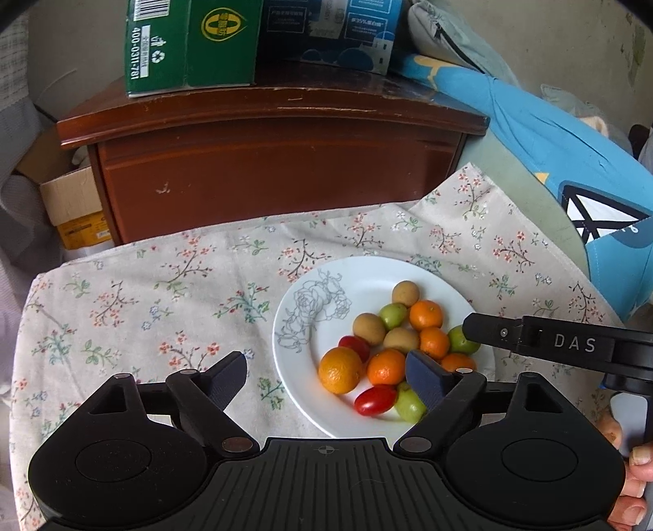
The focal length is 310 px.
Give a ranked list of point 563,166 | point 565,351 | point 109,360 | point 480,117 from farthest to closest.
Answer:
point 480,117 → point 563,166 → point 109,360 → point 565,351

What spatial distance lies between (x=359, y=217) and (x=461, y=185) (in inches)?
5.64

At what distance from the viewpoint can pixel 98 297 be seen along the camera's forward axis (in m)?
0.25

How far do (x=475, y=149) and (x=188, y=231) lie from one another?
39.5 centimetres

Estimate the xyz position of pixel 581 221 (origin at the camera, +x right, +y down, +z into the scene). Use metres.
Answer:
(0.279, -0.067, 0.244)

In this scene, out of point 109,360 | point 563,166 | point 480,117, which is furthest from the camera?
point 480,117

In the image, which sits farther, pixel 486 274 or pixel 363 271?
pixel 486 274

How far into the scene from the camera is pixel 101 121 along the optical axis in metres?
0.18

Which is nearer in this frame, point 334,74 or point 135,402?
point 135,402

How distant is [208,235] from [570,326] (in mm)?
332

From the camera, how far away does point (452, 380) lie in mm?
100

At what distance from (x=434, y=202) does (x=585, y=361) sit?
0.34 metres

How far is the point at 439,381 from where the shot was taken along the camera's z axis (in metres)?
0.10

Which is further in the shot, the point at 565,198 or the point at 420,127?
the point at 420,127

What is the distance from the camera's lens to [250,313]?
27.1cm

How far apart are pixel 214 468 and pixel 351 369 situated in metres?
0.17

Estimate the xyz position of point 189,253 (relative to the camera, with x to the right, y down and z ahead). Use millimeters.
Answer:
(-150, -32, 305)

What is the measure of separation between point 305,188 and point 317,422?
25.1 cm

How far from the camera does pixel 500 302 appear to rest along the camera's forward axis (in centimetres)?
33.0

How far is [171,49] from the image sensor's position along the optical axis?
0.547 ft

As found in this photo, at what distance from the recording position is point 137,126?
0.646 feet

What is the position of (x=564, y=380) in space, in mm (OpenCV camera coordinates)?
(272, 112, 259)

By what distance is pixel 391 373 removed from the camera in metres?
0.22
